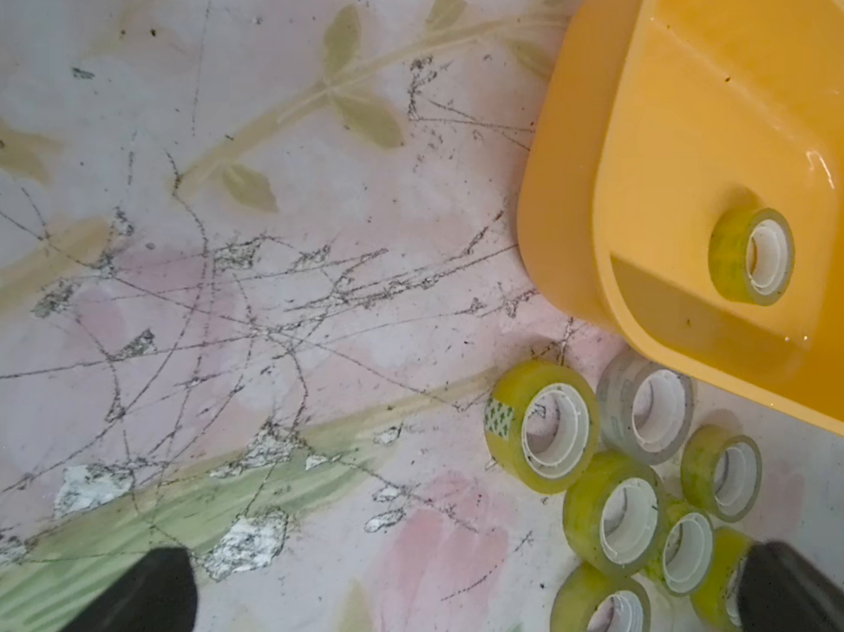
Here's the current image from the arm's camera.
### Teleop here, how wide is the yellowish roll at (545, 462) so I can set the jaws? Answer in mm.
roughly 51 mm

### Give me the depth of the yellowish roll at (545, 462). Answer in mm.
About 238 mm from the camera.

